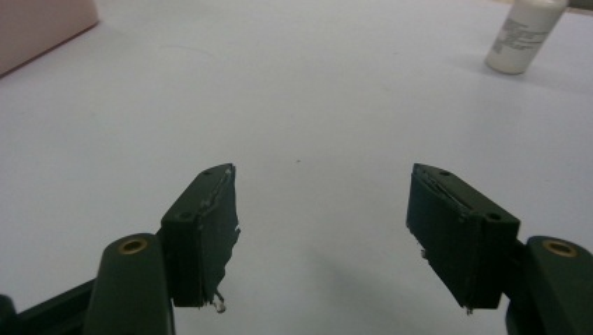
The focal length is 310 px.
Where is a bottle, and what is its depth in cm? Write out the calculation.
Location: (534, 14)
Edge pixels: (506, 19), (543, 42)
Span in pixels = sqrt((543 - 506)**2 + (42 - 19)**2) = 44 px
Real span ~ 3.1 cm
Distance from the camera = focal length * real span / span in pixels = 310 * 3.1 / 44 = 21.8 cm
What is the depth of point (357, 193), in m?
0.16
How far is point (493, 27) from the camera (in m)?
0.29
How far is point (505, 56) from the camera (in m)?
0.23
